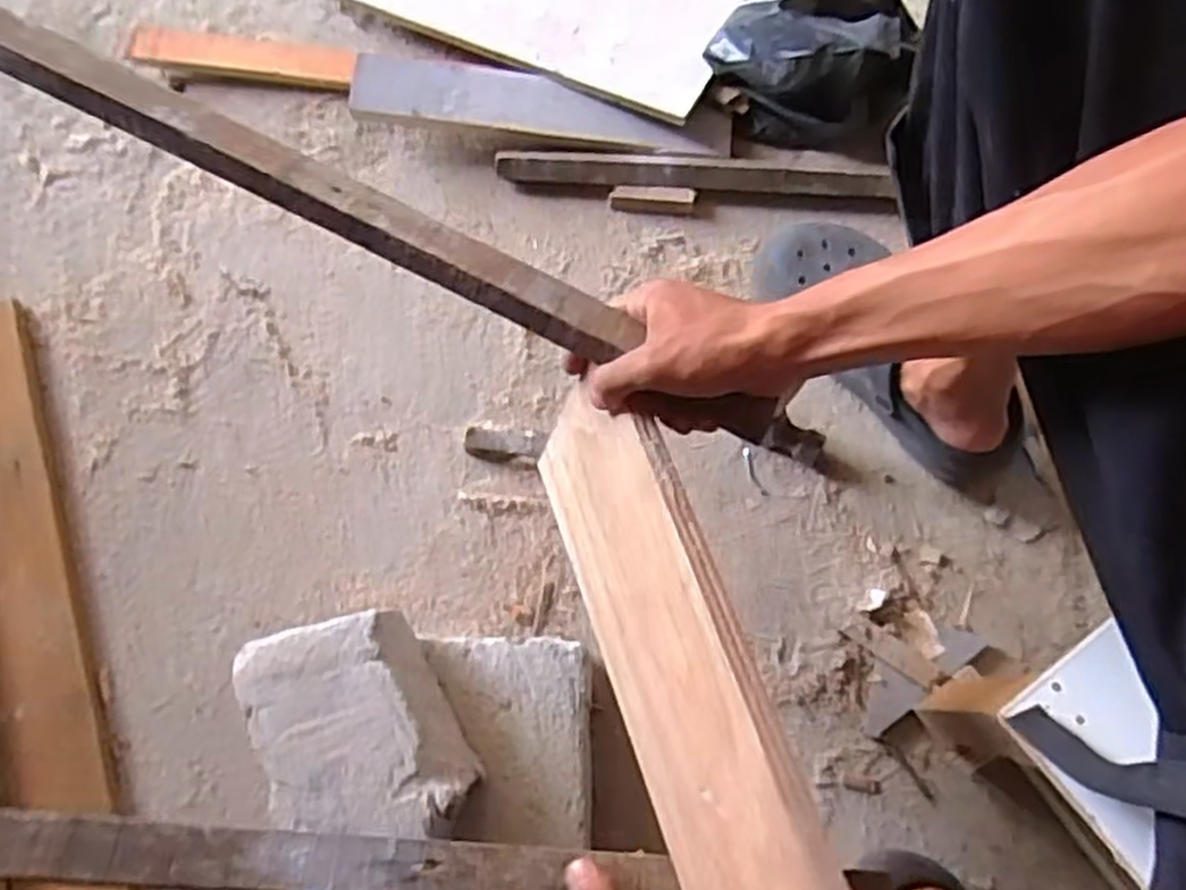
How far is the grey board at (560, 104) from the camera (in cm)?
81.5
